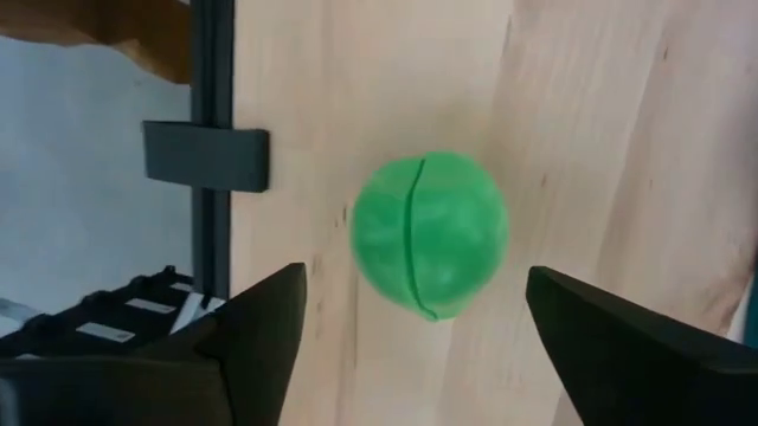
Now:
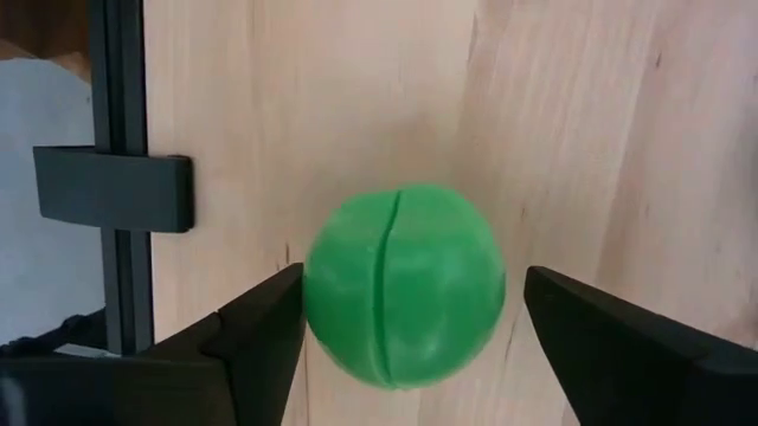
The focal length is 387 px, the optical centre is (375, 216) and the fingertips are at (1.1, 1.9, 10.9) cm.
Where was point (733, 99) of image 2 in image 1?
[731, 87]
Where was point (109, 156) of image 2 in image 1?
[204, 129]
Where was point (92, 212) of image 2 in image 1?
[188, 174]
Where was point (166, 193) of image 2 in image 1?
[248, 159]
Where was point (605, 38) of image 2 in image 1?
[620, 34]
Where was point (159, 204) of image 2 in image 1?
[240, 168]
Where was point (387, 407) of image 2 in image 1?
[424, 340]
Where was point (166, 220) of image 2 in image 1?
[246, 181]
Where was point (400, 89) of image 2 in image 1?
[444, 78]
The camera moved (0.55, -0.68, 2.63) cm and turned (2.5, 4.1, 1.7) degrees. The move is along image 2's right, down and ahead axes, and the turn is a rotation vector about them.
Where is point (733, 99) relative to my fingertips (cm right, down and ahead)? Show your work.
Match in image 1: (731, 87)
Lens distortion: small
Without the rotation = (731, 87) rotated by (-2.5, -4.1, -1.7) degrees = (675, 103)
Parallax in x = 675 - 733 = -58 px
Pixels from centre = 675 - 375 = 300 px
Depth = (focal length × move right - pixels from centre × move ahead) / parallax = (387 × 0.55 - 300 × 2.63) / (-58) = (212.85 - 789) / (-58) = -576.15 / (-58) = 9.9 cm
Right of the camera = (x - centre x) × depth / focal length = (733 - 375) × 9.9 / 387 = 9.2 cm
Down from the camera = (y - centre y) × depth / focal length = (99 - 216) × 9.9 / 387 = -3.0 cm
Offset = (right, down, depth) - fingertips = (9.2, -3.0, 9.9) - (1.1, 1.9, 10.9) = (8.1, -4.9, -1.0) cm
Between the fingers? no
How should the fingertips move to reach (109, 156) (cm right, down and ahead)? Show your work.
Match in image 1: (204, 129)
Lens distortion: small
Without the rotation = (204, 129) rotated by (-2.5, -4.1, -1.7) degrees = (169, 149)
Parallax in x = 169 - 109 = 60 px
Pixels from centre = 169 - 375 = -206 px
Depth = (focal length × move right - pixels from centre × move ahead) / parallax = (387 × 0.55 - (-206) × 2.63) / 60 = (212.85 - (-541.78)) / 60 = 754.63 / 60 = 12.6 cm
Right of the camera = (x - centre x) × depth / focal length = (109 - 375) × 12.6 / 387 = -8.7 cm
Down from the camera = (y - centre y) × depth / focal length = (156 - 216) × 12.6 / 387 = -2.0 cm
Offset = (right, down, depth) - fingertips = (-8.7, -2.0, 12.6) - (1.1, 1.9, 10.9) = (-9.8, -3.9, 1.7) cm
Between the fingers? no
